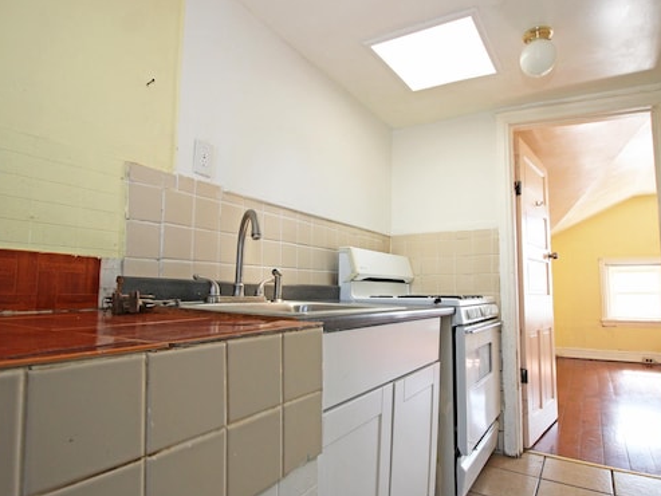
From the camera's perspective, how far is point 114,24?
122cm

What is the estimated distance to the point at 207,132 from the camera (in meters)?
1.45

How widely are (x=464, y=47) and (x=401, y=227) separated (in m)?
1.18

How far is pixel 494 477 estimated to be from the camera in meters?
1.90

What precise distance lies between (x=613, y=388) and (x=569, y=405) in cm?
99

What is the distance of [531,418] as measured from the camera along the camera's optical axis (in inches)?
90.5

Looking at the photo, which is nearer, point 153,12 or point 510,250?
point 153,12

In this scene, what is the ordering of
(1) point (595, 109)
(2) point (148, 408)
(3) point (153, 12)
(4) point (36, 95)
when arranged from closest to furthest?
(2) point (148, 408) → (4) point (36, 95) → (3) point (153, 12) → (1) point (595, 109)

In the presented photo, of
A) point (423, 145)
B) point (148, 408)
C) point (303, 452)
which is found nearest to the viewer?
point (148, 408)

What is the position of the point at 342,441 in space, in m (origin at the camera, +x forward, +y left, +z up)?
(0.90, -0.03, -0.46)

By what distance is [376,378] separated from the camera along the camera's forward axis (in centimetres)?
104

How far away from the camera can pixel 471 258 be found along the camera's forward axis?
7.92 feet

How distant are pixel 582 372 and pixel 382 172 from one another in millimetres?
3880

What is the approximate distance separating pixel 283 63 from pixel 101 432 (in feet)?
5.88

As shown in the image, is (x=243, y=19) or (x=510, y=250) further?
(x=510, y=250)

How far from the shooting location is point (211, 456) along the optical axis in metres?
0.47

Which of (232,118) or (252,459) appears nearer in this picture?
(252,459)

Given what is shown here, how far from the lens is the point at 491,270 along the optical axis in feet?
7.69

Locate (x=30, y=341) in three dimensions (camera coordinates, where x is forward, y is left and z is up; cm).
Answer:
(46, 35, -11)

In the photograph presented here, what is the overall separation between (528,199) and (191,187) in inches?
85.4

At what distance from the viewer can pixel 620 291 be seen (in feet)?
18.0

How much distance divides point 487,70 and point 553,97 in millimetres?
565

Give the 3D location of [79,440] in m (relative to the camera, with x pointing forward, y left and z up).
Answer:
(0.36, 0.23, -0.18)
